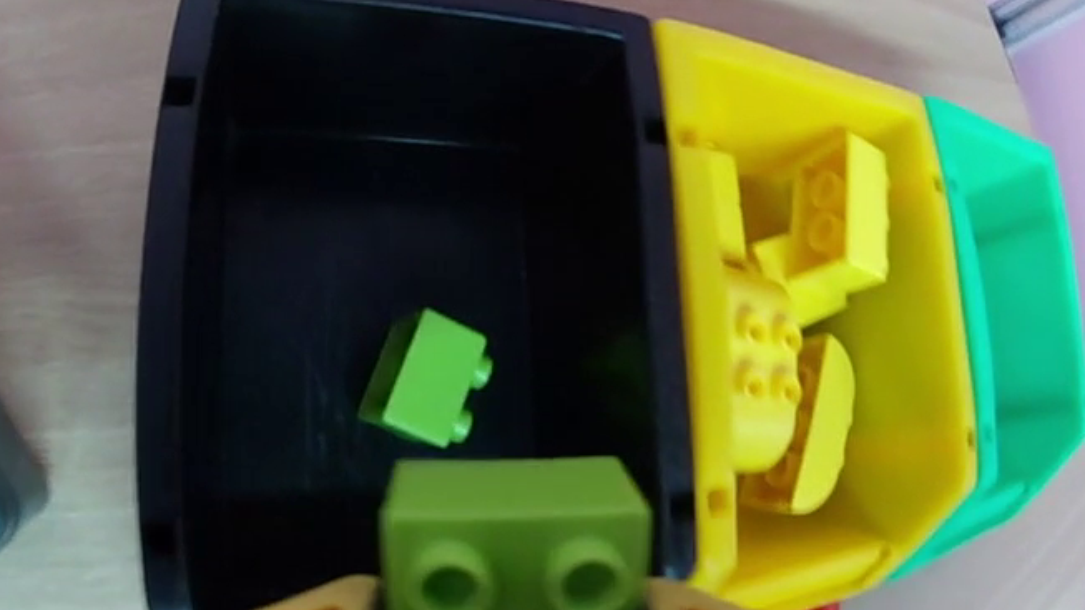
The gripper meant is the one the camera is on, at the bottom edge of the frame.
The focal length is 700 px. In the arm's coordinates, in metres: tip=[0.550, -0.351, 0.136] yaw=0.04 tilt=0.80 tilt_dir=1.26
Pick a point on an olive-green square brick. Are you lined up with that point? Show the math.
Olive-green square brick: at (519, 570)
Spot straight below the gripper: (521, 609)
Gap right in the image: about -0.006 m
Gap up in the image: about 0.008 m
Image right, in the arm's axes = (cos(yaw), sin(yaw)) = (cos(0.04), sin(0.04)) = (0.999, 0.040)
Image up, in the arm's axes = (-sin(yaw), cos(yaw)) = (-0.040, 0.999)
Move = gap right * image right + gap up * image up = -0.006 * (0.999, 0.040) + 0.008 * (-0.040, 0.999) = (-0.006, 0.008) m
Goal = tip + move = (0.550, -0.351) + (-0.006, 0.008) = (0.544, -0.343) m
Distance to move = sqrt((-0.006)^2 + 0.008^2) = 0.010 m
Lined up (within 0.02 m)? 0.010 < 0.02, so yes
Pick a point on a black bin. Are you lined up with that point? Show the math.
Black bin: at (166, 248)
Spot straight below the gripper: (521, 609)
Gap right in the image: about -0.058 m
Gap up in the image: about 0.058 m
Image right, in the arm's axes = (cos(yaw), sin(yaw)) = (cos(0.04), sin(0.04)) = (0.999, 0.040)
Image up, in the arm's axes = (-sin(yaw), cos(yaw)) = (-0.040, 0.999)
Move = gap right * image right + gap up * image up = -0.058 * (0.999, 0.040) + 0.058 * (-0.040, 0.999) = (-0.060, 0.056) m
Goal = tip + move = (0.550, -0.351) + (-0.060, 0.056) = (0.490, -0.295) m
Distance to move = sqrt((-0.060)^2 + 0.056^2) = 0.082 m
Lined up (within 0.02 m)? 0.082 >= 0.02, so no
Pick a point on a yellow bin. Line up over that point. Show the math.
Yellow bin: at (766, 73)
Spot straight below the gripper: (521, 609)
Gap right in the image: about 0.091 m
Gap up in the image: about 0.125 m
Image right, in the arm's axes = (cos(yaw), sin(yaw)) = (cos(0.04), sin(0.04)) = (0.999, 0.040)
Image up, in the arm's axes = (-sin(yaw), cos(yaw)) = (-0.040, 0.999)
Move = gap right * image right + gap up * image up = 0.091 * (0.999, 0.040) + 0.125 * (-0.040, 0.999) = (0.086, 0.129) m
Goal = tip + move = (0.550, -0.351) + (0.086, 0.129) = (0.636, -0.222) m
Distance to move = sqrt(0.086^2 + 0.129^2) = 0.155 m
Lined up to begin with (within 0.02 m)? 0.155 >= 0.02, so no
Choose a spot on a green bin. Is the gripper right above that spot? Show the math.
Green bin: at (1026, 248)
Spot straight below the gripper: (521, 609)
Gap right in the image: about 0.287 m
Gap up in the image: about 0.101 m
Image right, in the arm's axes = (cos(yaw), sin(yaw)) = (cos(0.04), sin(0.04)) = (0.999, 0.040)
Image up, in the arm's axes = (-sin(yaw), cos(yaw)) = (-0.040, 0.999)
Move = gap right * image right + gap up * image up = 0.287 * (0.999, 0.040) + 0.101 * (-0.040, 0.999) = (0.283, 0.112) m
Goal = tip + move = (0.550, -0.351) + (0.283, 0.112) = (0.833, -0.239) m
Distance to move = sqrt(0.283^2 + 0.112^2) = 0.304 m
Lined up (within 0.02 m)? 0.304 >= 0.02, so no
